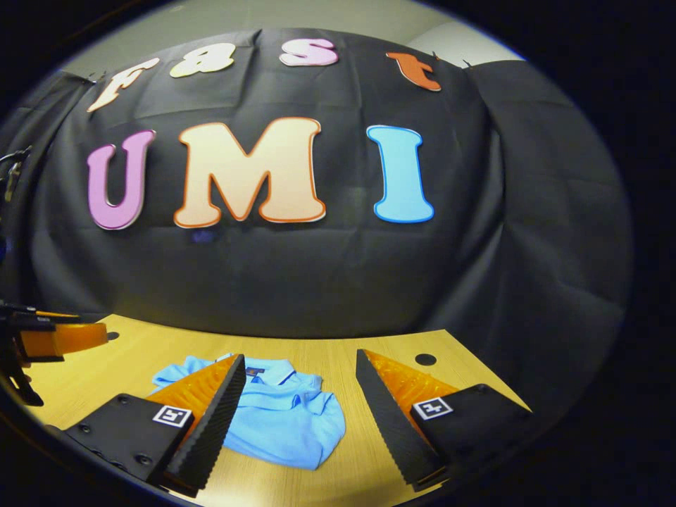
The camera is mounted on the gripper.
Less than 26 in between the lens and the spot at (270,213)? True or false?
True
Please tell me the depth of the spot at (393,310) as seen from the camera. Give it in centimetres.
Roughly 58 cm from the viewpoint.
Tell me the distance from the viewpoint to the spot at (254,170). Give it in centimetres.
It's about 44 cm away.
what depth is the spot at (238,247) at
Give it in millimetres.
I'd say 462 mm.
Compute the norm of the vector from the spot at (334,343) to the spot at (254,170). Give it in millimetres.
About 497 mm.
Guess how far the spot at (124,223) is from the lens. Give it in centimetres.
Roughly 35 cm from the viewpoint.
